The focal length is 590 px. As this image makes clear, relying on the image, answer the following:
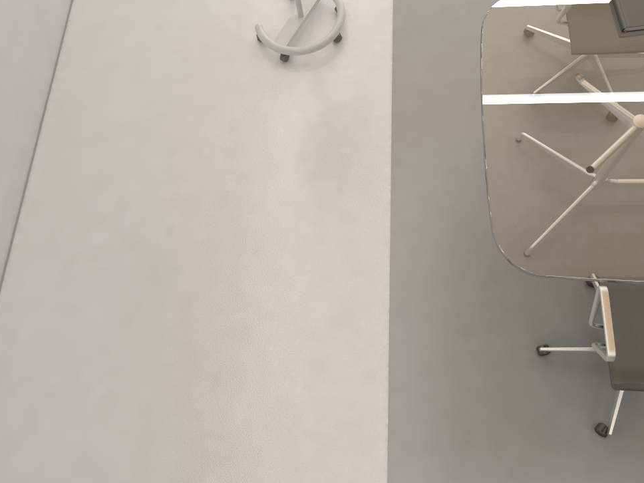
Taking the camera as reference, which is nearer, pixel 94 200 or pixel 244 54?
pixel 94 200

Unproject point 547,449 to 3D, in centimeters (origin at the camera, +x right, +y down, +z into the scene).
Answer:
(100, 92, 261)

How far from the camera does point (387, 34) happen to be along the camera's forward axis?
11.5 feet

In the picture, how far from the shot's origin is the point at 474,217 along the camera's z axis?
3.04 metres

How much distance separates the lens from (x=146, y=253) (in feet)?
10.4

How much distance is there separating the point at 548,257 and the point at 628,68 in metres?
0.91

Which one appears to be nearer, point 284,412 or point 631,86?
point 631,86

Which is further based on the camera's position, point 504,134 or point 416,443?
point 416,443

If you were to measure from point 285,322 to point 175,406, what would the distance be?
669 mm

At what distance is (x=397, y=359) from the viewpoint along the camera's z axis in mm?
2821

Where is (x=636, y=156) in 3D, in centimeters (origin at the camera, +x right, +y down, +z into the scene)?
(122, -33, 229)

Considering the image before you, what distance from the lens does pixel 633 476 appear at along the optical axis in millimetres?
2535

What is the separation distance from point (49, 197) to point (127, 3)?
1.40m

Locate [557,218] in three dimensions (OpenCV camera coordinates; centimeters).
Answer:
(89, -9, 223)

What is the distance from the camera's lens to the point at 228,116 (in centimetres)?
343

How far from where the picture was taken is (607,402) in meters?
2.65

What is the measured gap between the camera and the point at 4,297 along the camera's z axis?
317 centimetres

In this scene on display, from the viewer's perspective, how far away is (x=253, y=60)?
11.7 feet

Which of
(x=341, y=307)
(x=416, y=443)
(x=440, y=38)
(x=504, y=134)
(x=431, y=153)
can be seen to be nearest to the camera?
(x=504, y=134)

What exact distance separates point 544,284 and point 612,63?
1044 mm

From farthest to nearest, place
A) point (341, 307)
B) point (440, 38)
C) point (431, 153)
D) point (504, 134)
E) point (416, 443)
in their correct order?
point (440, 38), point (431, 153), point (341, 307), point (416, 443), point (504, 134)

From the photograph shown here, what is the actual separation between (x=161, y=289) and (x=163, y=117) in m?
1.06

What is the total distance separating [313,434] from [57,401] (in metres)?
1.30
